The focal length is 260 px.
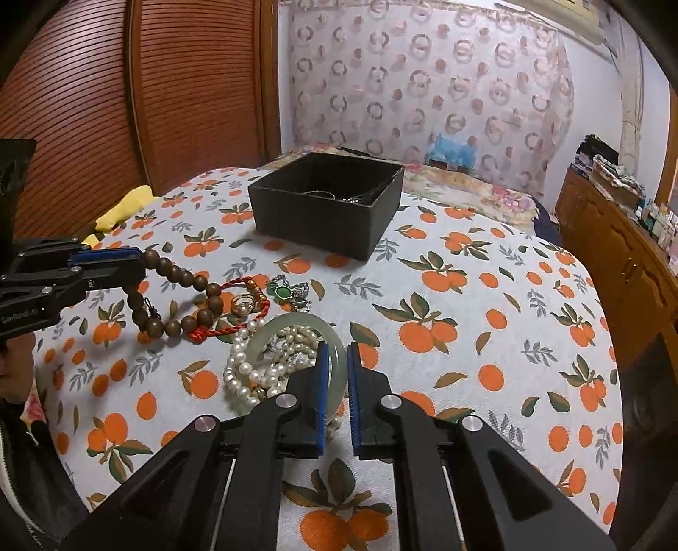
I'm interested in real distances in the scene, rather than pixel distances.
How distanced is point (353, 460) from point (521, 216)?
1.27m

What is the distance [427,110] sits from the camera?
1589mm

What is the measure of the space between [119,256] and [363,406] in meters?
0.17

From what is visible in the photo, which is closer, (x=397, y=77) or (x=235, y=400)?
(x=235, y=400)

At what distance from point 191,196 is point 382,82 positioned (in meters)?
1.95

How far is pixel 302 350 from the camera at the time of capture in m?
0.16

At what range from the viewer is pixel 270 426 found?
0.221 feet

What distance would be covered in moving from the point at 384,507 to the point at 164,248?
326mm

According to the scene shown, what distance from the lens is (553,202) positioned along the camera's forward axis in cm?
152.0

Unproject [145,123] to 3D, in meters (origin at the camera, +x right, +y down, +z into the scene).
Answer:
(-0.681, -0.573, 0.596)

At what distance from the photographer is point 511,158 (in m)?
1.49

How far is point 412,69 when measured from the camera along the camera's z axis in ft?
4.59

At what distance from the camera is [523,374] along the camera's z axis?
15.1 centimetres

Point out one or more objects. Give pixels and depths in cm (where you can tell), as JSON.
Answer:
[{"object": "orange-print cloth", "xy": [487, 339], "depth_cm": 17.5}, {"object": "brown slatted door", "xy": [170, 85]}, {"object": "red cord bracelet", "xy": [237, 314]}, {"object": "pale green jade bangle", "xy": [293, 326]}]

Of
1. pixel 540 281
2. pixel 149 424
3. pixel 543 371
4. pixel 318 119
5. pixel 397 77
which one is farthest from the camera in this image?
pixel 318 119

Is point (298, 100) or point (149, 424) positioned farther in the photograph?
point (298, 100)

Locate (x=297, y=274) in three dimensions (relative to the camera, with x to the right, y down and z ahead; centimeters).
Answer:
(-3.6, -1.0, 22.7)

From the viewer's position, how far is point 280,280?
222mm
